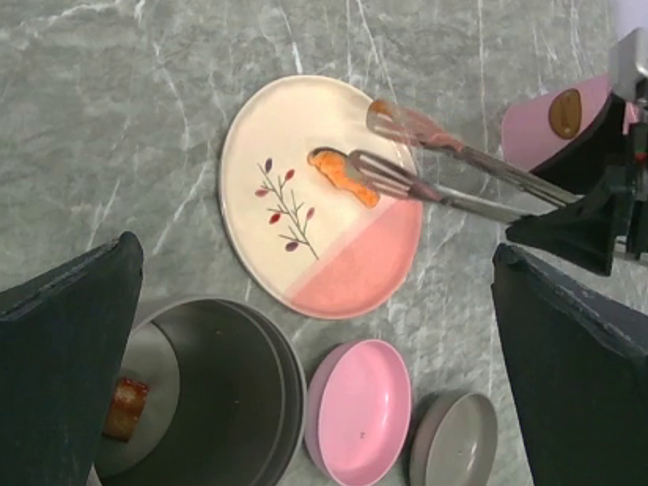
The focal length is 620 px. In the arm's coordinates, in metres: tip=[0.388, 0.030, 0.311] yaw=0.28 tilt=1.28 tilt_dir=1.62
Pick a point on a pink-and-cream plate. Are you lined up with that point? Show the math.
Pink-and-cream plate: at (329, 255)
Going straight down, the gripper lands at: (37, 328)
Offset right in the image ≈ 0.216 m
Offset up in the image ≈ 0.074 m
Image right, in the arm's axes = (cos(yaw), sin(yaw)) = (cos(0.28), sin(0.28)) = (0.961, 0.276)
Image up, in the arm's axes = (-sin(yaw), cos(yaw)) = (-0.276, 0.961)
Move = offset right × image right + offset up × image up = 0.216 × (0.961, 0.276) + 0.074 × (-0.276, 0.961) = (0.187, 0.131) m
Goal = tip + move = (0.388, 0.030) + (0.187, 0.131) = (0.575, 0.161) m
Distance to move = √(0.187² + 0.131²) = 0.228 m
Lined up (within 0.02 m)? 0.228 ≥ 0.02, so no
